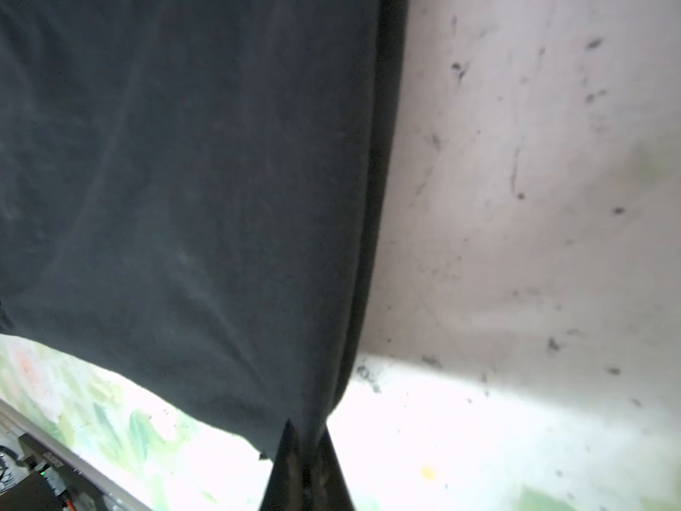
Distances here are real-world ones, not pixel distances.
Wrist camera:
The Euclidean distance from point x=92, y=421 to point x=613, y=211 measures 38.5 centimetres.
The distance from the camera to point x=613, y=211 is 8.0 centimetres.
Along the camera's viewing axis, point x=643, y=295 is 8.2 centimetres out.
Straight-line distance, point x=636, y=18 to point x=507, y=306: 6.6 centimetres.
From the viewpoint of this photo, point x=507, y=306 is 9.3 centimetres away.
The distance from the camera to point x=357, y=438 is 12.9 centimetres.
